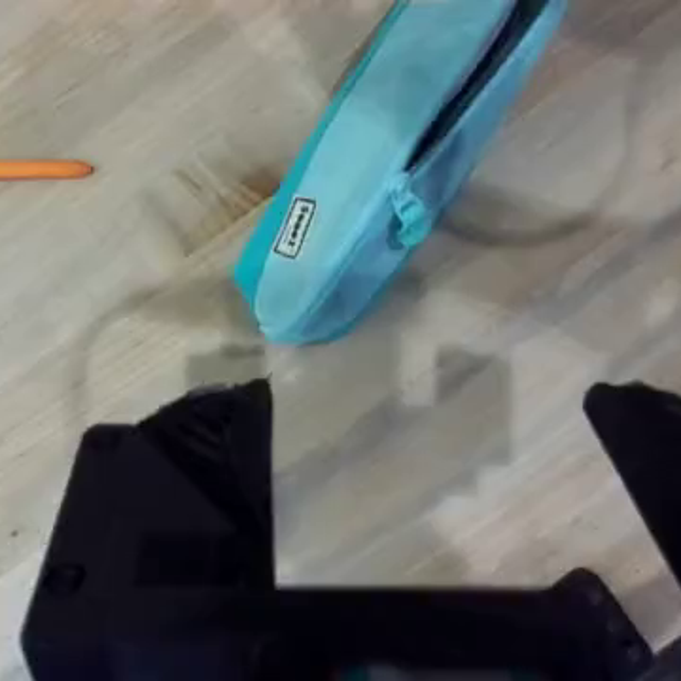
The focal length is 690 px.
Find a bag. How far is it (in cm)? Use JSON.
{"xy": [386, 159], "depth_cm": 31.2}
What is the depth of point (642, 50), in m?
0.412
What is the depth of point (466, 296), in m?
0.411
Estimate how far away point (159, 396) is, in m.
0.407
